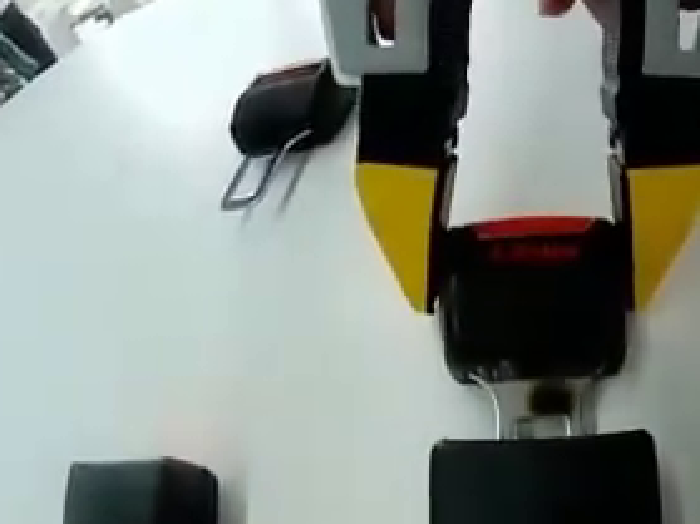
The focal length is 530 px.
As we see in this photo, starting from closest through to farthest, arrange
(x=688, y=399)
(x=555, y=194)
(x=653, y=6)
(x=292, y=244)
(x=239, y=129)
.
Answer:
(x=653, y=6) → (x=688, y=399) → (x=555, y=194) → (x=292, y=244) → (x=239, y=129)

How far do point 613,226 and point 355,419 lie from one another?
8.8 cm

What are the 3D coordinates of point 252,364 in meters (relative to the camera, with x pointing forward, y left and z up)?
(0.171, 0.033, -0.031)

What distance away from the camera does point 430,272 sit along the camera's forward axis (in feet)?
0.464

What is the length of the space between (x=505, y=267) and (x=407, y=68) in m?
0.055

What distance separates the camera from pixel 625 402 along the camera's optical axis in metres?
0.121

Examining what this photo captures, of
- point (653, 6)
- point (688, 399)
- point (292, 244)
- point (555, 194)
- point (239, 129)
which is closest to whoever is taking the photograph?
point (653, 6)

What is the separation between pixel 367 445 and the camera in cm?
14.0

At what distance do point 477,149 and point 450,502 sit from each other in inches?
5.33

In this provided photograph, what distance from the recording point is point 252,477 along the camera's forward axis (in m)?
0.148

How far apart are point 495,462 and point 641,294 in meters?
0.062

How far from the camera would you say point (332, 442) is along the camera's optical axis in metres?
0.144

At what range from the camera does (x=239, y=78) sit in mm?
297

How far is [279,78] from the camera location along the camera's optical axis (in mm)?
234

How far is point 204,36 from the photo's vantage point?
0.373m

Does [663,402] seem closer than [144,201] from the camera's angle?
Yes

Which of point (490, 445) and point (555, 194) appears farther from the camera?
point (555, 194)

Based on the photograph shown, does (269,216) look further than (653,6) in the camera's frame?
Yes

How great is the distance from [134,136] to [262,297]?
0.188m

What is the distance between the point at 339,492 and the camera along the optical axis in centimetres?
13.5

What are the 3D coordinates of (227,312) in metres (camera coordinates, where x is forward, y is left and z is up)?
(0.188, 0.044, -0.015)

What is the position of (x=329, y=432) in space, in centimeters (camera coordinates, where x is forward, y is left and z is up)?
(14.7, 0.7, -4.7)

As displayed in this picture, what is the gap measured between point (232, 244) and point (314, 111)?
0.208ft
